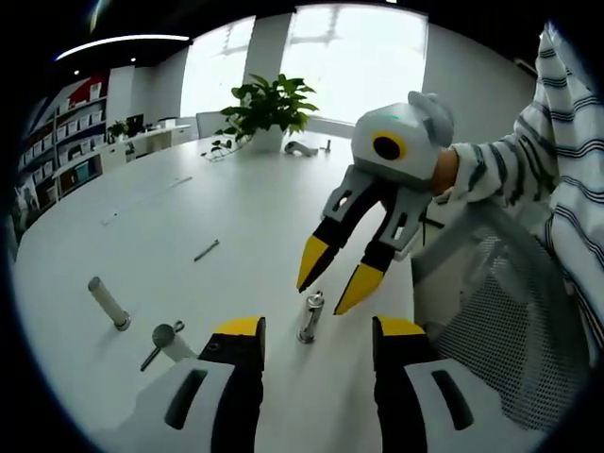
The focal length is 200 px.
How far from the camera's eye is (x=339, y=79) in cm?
188.9

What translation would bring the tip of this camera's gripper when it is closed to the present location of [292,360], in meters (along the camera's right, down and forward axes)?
(-0.025, 0.060, 0.038)

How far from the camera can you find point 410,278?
0.870ft

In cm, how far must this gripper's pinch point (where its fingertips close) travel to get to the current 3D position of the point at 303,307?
9.7

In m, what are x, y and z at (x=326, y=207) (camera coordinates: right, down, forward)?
(0.010, -0.021, 0.185)

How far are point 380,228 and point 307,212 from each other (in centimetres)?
23.7

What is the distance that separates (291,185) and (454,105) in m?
2.341

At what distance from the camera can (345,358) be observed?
16.1 cm

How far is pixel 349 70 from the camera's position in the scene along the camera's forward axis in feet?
5.860

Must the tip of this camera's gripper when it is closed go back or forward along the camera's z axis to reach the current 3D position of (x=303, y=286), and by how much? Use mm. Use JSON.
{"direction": "forward", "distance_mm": 52}

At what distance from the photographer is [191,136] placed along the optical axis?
8.201ft

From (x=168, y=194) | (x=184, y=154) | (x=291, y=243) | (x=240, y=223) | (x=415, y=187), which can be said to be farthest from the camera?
(x=184, y=154)

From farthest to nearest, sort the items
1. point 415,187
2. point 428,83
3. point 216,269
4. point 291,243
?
1. point 428,83
2. point 291,243
3. point 216,269
4. point 415,187

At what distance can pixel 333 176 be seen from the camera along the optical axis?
62.0 centimetres

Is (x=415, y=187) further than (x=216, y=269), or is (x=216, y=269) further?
(x=216, y=269)

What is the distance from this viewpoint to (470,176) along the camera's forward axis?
0.184m

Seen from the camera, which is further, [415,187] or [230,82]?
[230,82]

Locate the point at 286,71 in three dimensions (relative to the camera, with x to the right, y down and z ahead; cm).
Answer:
(-37.9, -208.3, 198.5)

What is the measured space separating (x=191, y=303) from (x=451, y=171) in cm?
33.2

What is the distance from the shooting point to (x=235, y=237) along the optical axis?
28.9 cm

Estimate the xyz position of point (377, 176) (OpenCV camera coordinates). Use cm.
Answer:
(5.7, -4.9, 17.5)

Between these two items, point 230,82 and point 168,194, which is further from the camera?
point 230,82

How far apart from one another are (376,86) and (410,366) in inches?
99.86

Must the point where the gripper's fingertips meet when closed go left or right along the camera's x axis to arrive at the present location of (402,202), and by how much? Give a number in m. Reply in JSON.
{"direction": "right", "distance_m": 0.073}

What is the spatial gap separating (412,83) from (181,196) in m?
2.490

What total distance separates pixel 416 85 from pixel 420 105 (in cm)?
241.9

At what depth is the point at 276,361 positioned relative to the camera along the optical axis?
0.488ft
